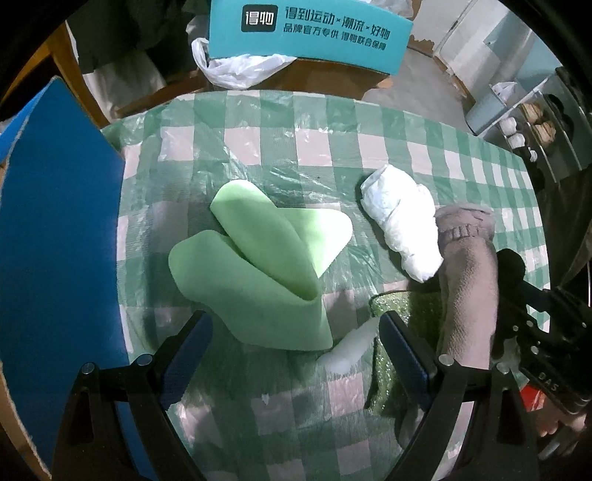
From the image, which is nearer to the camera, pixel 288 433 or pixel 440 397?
pixel 440 397

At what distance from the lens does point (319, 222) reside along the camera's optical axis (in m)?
0.169

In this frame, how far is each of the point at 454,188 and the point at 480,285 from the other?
144mm

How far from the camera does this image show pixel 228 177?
15.5 cm

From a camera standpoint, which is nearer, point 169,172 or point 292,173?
point 169,172

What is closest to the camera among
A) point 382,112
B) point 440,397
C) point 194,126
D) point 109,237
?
point 440,397

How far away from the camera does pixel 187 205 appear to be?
14.2 centimetres

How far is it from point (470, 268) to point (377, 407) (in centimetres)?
13.2

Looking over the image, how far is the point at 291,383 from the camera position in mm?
142

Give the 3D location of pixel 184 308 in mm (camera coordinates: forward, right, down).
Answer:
(129, -70, 38)

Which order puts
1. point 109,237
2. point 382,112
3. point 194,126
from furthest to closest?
1. point 382,112
2. point 194,126
3. point 109,237

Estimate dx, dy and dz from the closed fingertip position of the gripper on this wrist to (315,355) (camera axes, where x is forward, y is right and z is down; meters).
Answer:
(0.021, 0.016, 0.042)

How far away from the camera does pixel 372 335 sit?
0.500 ft

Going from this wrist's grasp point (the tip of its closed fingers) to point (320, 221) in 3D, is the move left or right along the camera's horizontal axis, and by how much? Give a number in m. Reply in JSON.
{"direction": "right", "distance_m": 0.020}

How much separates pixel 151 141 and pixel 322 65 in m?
0.327

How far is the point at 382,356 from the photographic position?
6.18 inches

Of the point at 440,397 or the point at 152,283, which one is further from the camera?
the point at 152,283

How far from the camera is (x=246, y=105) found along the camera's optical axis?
16.2 centimetres

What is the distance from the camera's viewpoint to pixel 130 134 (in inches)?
5.78

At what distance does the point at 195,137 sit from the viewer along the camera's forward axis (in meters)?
0.149

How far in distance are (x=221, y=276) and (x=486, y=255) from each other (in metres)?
0.190

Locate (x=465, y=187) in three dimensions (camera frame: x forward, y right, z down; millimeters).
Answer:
(211, 208, -76)

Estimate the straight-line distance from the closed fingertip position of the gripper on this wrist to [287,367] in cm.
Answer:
5.0

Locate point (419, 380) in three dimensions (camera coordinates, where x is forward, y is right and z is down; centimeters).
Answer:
(6.4, 4.6, 4.8)

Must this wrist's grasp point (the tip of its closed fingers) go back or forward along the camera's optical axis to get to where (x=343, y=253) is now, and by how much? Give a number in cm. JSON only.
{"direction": "forward", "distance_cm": 4.1}

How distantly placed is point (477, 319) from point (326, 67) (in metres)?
0.426

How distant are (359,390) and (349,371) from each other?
0.021 meters
